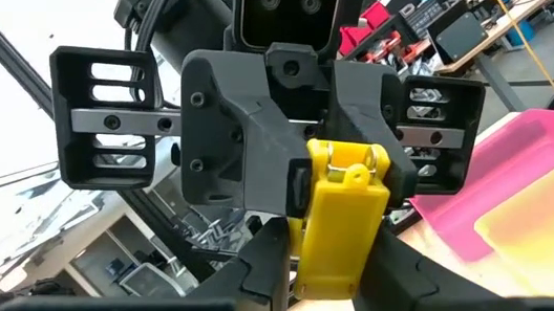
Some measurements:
What's the z-distance of the spot at pixel (419, 123) from the camera?
roughly 0.155 m

what is distance of the spot at pixel (39, 239) to the camera
roughly 4.068 m

Report the depth value at the spot at pixel (457, 258).
roughly 0.508 m

Quick sanity check: the spot at pixel (203, 168) more than 0.17 m out from the camera? Write 1 for yes and 0 for no.
0

Tell me the distance from the camera to the spot at pixel (316, 183).
roughly 0.079 m

The spot at pixel (407, 230) closer than the spot at pixel (411, 16)? Write 1 for yes and 0 for no.
1

How far apart, point to point, are the spot at pixel (411, 16) and the spot at pixel (203, 168)?
roughly 3.268 m

